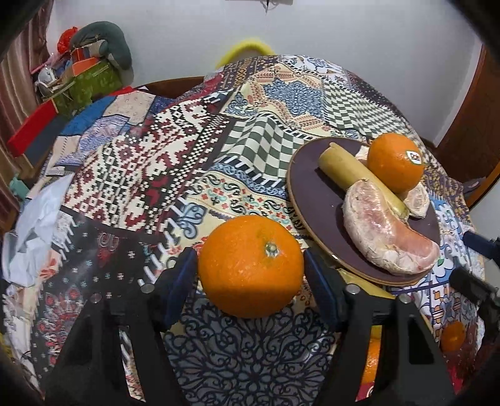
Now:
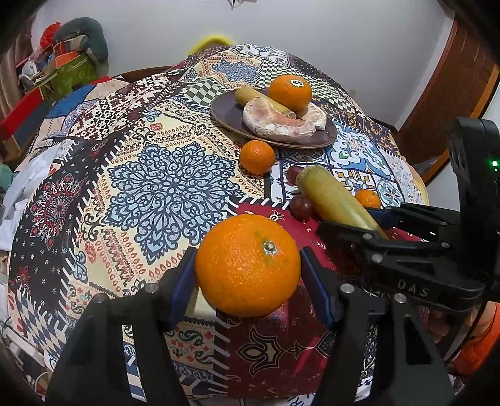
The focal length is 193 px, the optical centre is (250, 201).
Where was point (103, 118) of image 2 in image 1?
[109, 181]
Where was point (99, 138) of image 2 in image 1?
[106, 221]
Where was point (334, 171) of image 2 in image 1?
[432, 291]
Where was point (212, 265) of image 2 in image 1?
moved
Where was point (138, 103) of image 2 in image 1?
[161, 165]
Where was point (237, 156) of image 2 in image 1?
hidden
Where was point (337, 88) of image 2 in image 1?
[401, 118]
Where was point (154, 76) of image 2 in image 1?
[183, 106]
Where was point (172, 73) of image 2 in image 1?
[211, 100]
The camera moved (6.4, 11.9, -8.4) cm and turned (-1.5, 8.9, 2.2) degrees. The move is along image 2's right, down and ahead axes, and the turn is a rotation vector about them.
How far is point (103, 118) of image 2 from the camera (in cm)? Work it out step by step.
Match in image 1: (109, 181)
Lens distortion: too large to triangulate
Depth by eye ≈ 22.7 cm
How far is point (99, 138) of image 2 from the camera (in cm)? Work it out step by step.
Match in image 1: (106, 221)
Lens distortion: too large to triangulate
Depth by eye ≈ 21.5 cm
